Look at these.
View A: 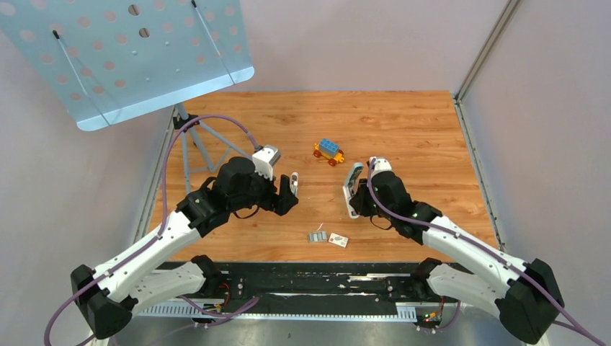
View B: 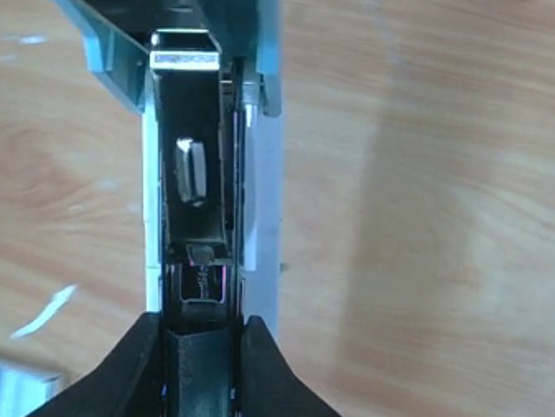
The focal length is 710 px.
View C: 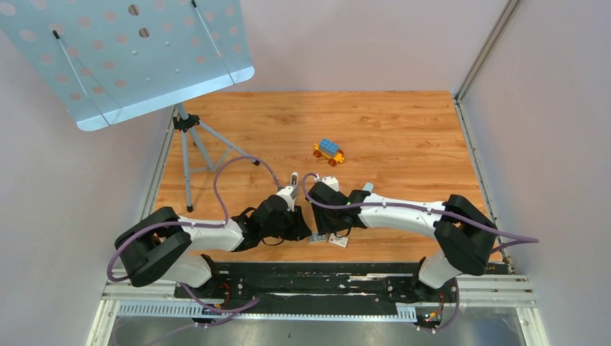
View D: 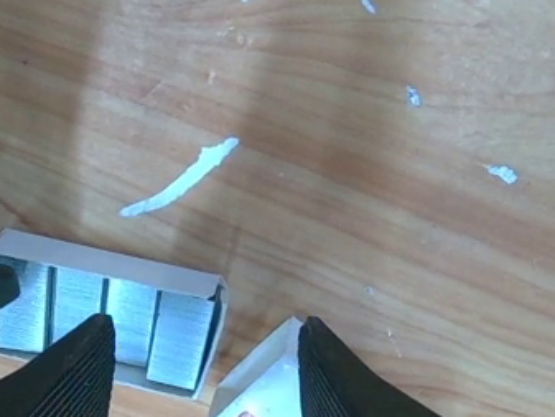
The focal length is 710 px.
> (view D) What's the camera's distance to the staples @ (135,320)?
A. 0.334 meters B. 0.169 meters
B
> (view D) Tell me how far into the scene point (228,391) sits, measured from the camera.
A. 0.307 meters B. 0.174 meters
B
